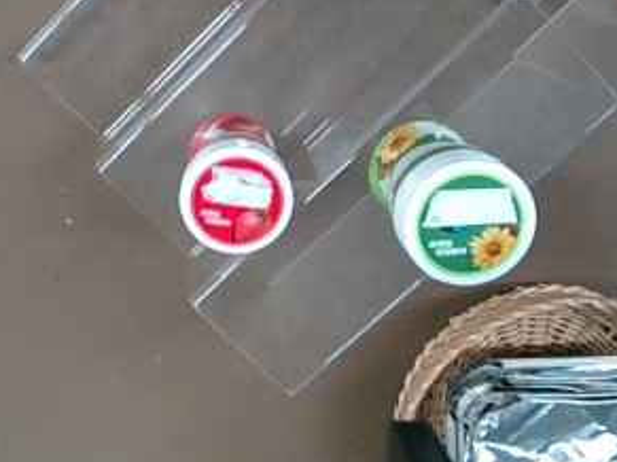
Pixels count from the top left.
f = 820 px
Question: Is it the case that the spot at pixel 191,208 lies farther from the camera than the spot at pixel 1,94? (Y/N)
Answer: N.

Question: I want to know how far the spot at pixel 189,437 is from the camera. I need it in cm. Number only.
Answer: 63.0

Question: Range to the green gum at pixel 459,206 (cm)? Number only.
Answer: 34.1

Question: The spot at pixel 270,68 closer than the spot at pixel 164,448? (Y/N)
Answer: Y.

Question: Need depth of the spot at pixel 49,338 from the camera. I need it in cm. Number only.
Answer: 58.9

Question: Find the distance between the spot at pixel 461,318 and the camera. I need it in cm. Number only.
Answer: 60.4

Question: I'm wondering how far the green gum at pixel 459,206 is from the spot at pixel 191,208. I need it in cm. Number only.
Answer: 12.5

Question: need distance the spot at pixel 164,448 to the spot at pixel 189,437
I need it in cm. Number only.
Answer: 2.1

